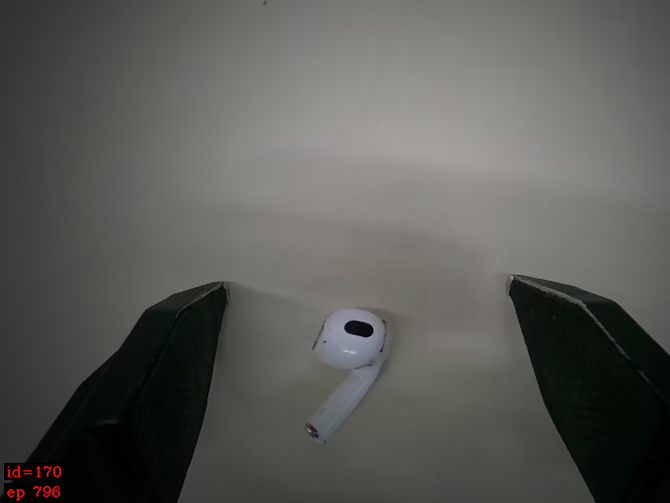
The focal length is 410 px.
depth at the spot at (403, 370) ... 10.4 centimetres.
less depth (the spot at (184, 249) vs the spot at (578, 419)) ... The spot at (578, 419).
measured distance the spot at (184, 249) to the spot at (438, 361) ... 7.3 centimetres.
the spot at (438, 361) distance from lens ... 10.5 centimetres.
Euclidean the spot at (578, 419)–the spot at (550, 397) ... 1.0 centimetres.
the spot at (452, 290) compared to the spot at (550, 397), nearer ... The spot at (550, 397).
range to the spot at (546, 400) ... 8.4 centimetres.
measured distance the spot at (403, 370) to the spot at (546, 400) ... 3.4 centimetres.
